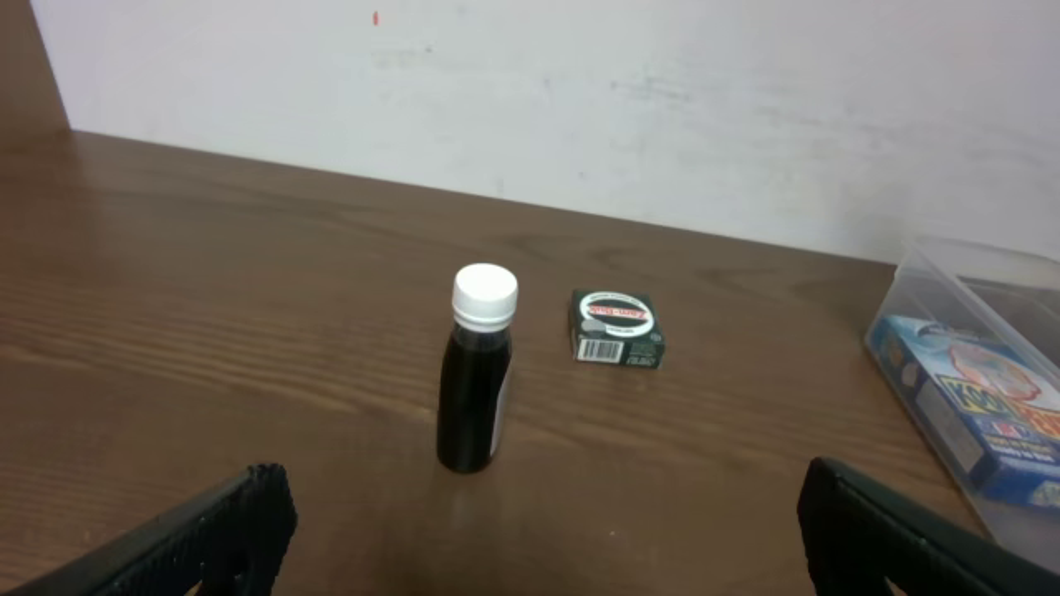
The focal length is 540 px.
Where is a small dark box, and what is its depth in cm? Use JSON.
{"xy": [616, 333], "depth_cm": 38.0}
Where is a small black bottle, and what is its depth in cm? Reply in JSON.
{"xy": [476, 365], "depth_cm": 25.8}
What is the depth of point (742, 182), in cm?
58.0
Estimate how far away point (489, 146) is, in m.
0.579
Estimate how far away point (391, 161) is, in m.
0.596
